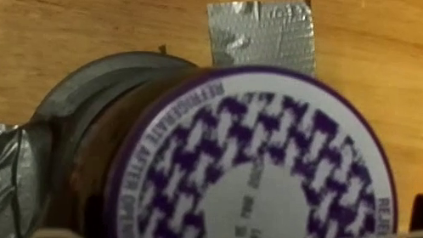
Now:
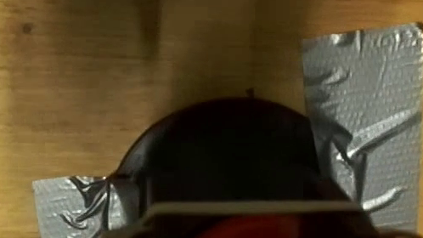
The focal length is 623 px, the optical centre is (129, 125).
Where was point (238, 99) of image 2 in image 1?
[151, 54]
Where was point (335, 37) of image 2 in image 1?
[237, 5]
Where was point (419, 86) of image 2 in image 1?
[311, 58]
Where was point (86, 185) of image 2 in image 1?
out of view
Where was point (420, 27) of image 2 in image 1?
[308, 4]
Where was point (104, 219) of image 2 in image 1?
[12, 172]
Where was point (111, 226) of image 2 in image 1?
[17, 182]
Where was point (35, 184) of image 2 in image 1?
out of view
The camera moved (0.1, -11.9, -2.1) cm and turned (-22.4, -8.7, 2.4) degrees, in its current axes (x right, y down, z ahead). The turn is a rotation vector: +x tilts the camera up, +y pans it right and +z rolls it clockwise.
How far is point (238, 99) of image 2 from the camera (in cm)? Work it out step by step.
In image 1: (151, 54)
Lens distortion: small
Without the rotation = (151, 54) rotated by (22.4, 8.7, -2.4) degrees = (249, -227)
Shift in y = -227 − 99 = -326 px
Pixels from centre = -227 − 125 = -352 px
Depth = (focal length × move down − pixels from centre × move ahead) ÷ shift = (623 × (-11.9) − (-352) × (-2.1)) ÷ (-326) = (-7413.7 − 739.2) ÷ (-326) = -8152.9 ÷ (-326) = 25.0 cm
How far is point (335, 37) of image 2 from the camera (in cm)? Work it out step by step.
In image 1: (237, 5)
Lens distortion: small
Without the rotation = (237, 5) rotated by (22.4, 8.7, -2.4) degrees = (356, -306)
Shift in y = -306 − 37 = -343 px
Pixels from centre = -306 − 125 = -431 px
Depth = (focal length × move down − pixels from centre × move ahead) ÷ shift = (623 × (-11.9) − (-431) × (-2.1)) ÷ (-343) = (-7413.7 − 905.1) ÷ (-343) = -8318.8 ÷ (-343) = 24.3 cm
